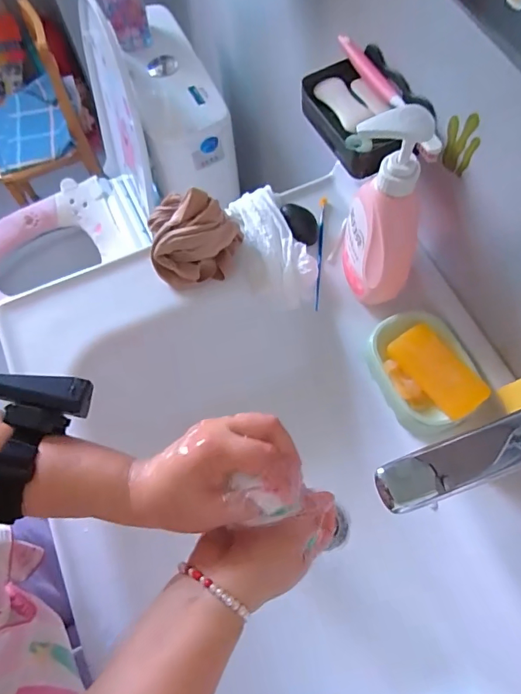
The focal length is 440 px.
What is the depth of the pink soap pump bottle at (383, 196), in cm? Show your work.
Endpoints: (400, 106), (367, 305)
Actual span ≈ 19.6 cm
Apparent span = √((400 - 367)² + (305 - 106)²) = 202 px
Distance = focal length × actual span / apparent span = 440 × 19.6 / 202 = 42.7 cm
